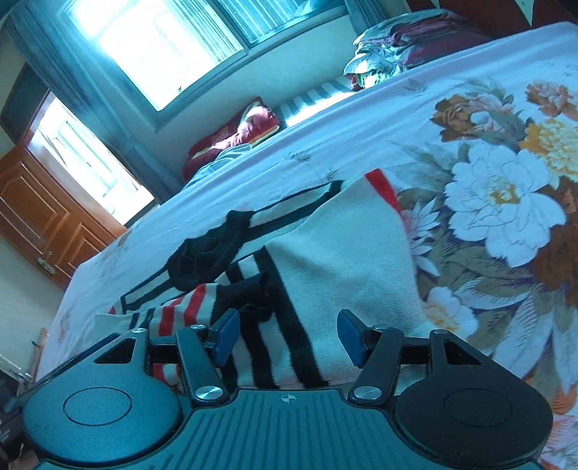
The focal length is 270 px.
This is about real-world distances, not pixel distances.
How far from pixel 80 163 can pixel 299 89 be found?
350.0 centimetres

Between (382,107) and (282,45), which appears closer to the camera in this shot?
(382,107)

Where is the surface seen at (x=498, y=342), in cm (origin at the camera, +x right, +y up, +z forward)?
(13.3, -5.9, 12.5)

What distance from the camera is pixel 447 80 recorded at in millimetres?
317

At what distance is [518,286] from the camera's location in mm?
136

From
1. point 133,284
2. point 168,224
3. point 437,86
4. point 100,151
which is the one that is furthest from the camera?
point 100,151

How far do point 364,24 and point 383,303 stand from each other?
1809mm

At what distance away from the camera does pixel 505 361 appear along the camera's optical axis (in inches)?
4.52

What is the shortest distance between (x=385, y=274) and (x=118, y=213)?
3917 millimetres

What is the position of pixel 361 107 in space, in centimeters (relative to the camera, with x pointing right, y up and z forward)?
(12.0, 23.8, 39.2)

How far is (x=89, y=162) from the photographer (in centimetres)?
308.0

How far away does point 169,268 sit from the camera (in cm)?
38.0

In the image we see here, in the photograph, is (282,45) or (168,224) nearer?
(168,224)

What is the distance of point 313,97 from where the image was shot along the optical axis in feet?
4.606

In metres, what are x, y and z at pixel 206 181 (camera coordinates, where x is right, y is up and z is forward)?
(-0.175, 0.146, 0.539)

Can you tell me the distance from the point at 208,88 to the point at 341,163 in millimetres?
1654

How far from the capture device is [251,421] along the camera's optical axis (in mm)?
48

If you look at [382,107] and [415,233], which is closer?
[415,233]

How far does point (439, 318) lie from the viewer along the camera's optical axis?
162mm

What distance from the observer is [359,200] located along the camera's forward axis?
251 mm

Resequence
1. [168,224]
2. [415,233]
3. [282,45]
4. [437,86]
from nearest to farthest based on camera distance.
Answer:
[415,233] < [437,86] < [168,224] < [282,45]

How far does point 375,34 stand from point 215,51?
1.180m

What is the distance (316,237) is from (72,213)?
259.0cm
